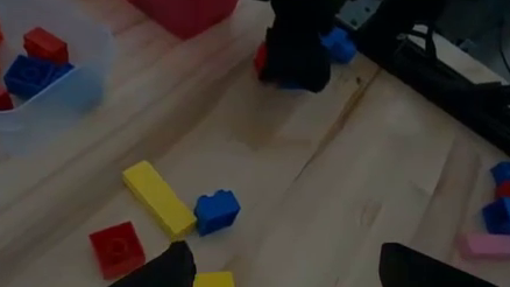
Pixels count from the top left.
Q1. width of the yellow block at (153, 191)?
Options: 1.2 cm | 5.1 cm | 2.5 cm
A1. 2.5 cm

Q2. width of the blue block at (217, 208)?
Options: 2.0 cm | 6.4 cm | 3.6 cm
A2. 3.6 cm

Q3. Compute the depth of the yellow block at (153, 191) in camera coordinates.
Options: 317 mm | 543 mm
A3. 317 mm

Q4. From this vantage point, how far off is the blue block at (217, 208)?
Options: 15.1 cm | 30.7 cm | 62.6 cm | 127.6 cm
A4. 30.7 cm

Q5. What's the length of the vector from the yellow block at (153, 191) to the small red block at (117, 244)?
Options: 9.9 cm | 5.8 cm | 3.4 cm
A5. 5.8 cm

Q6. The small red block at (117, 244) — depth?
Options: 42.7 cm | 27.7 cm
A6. 27.7 cm

